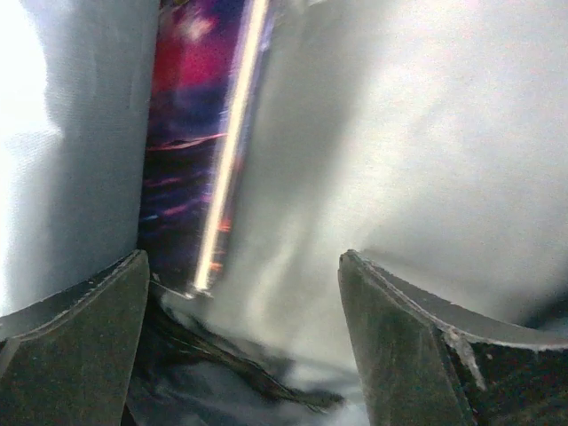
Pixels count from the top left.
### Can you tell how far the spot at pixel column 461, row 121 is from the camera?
0.144m.

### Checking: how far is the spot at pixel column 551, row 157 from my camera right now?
0.133m.

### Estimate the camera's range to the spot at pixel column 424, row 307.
0.093m.

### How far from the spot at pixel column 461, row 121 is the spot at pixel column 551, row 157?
0.030m.

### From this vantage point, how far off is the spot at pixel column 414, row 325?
0.084m.

